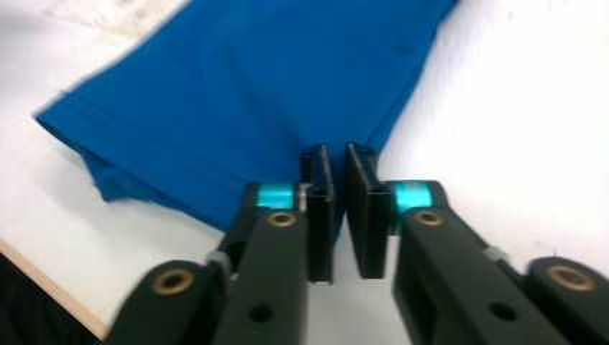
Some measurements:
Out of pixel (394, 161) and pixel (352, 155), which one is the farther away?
Pixel (394, 161) lies farther out.

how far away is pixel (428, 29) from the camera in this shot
It's roughly 167 millimeters from the lens.

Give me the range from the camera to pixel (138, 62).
It's roughly 173 millimeters from the lens.

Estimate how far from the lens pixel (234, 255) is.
That's 73 millimeters.

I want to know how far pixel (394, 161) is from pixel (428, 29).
roughly 82 millimeters

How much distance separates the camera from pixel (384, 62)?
Somewhere near 161 millimeters.

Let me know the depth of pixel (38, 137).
I'd say 187 millimeters.

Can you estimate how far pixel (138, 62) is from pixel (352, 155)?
That's roughly 143 millimeters.

